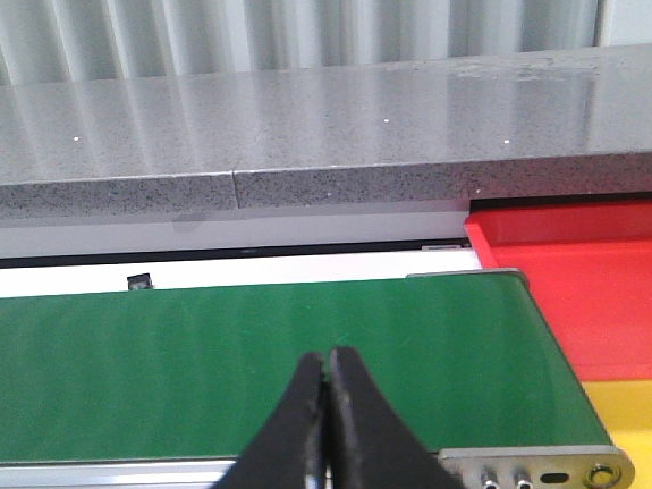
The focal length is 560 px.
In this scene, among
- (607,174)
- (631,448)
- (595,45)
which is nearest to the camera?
(631,448)

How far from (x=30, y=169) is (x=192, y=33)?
588 mm

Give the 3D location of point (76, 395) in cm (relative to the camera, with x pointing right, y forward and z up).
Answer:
(-13.1, 29.5, -7.9)

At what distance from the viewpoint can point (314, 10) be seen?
1.055 metres

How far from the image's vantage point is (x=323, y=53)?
3.573ft

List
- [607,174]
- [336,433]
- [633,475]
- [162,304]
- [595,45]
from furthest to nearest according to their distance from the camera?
[595,45], [607,174], [162,304], [633,475], [336,433]

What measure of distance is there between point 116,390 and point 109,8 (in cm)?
90.5

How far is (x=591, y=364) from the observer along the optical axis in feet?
1.260

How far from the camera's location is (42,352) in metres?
0.333

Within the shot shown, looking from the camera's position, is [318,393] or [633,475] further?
[633,475]

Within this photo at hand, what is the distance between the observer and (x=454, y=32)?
1.062 metres

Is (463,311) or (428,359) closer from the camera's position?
(428,359)

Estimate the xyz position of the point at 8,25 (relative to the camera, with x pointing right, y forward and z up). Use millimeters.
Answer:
(-584, 1032, 403)

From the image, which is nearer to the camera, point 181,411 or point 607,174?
point 181,411

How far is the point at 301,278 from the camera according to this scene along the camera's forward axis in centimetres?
53.0

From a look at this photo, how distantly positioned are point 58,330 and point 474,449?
25.8cm

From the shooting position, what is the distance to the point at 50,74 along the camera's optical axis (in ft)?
3.531

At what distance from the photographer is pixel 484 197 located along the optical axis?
0.520 meters

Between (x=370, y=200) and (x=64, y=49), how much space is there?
31.87 inches

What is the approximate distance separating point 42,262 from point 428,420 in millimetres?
490

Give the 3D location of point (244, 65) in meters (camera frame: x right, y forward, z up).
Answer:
(-0.160, 1.096, 0.351)

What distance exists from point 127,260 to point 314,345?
347 millimetres

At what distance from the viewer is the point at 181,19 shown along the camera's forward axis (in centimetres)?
104.9
